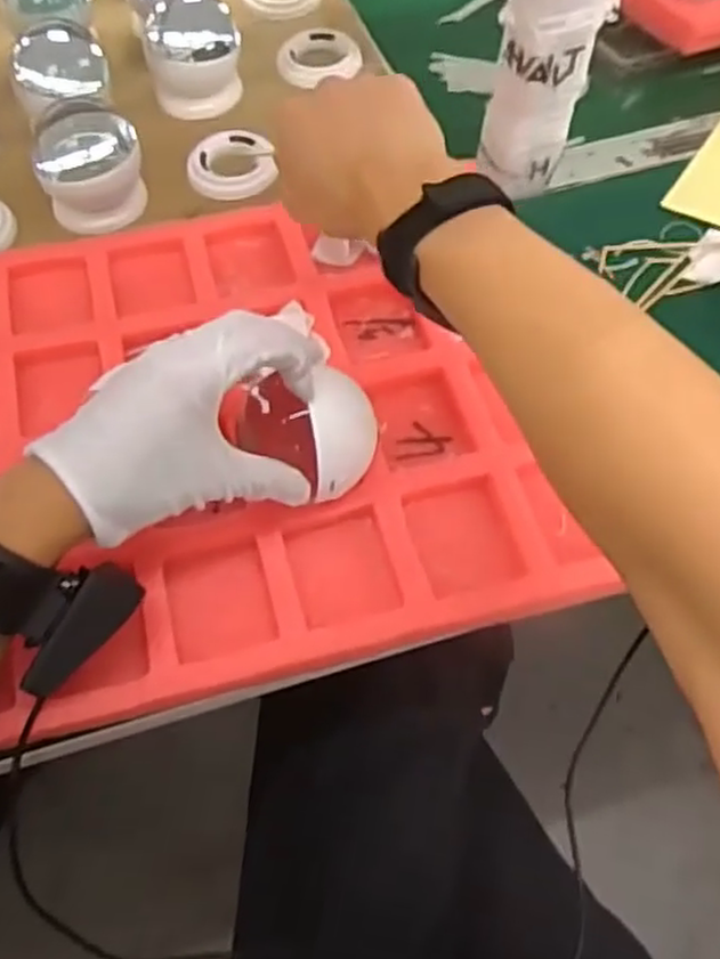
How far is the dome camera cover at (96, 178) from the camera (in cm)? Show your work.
Edge pixels: (87, 105), (87, 235)
Real size ≈ 9.5 cm
Apparent size = 235 - 105 = 130 px
Focal length ≈ 790 px
Depth = focal length × real size / apparent size = 790 × 9.5 / 130 = 57.7 cm
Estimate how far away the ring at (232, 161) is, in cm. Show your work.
Edge pixels: (186, 167), (277, 167)
Real size ≈ 7.2 cm
Apparent size = 277 - 186 = 91 px
Depth = focal length × real size / apparent size = 790 × 7.2 / 91 = 62.5 cm
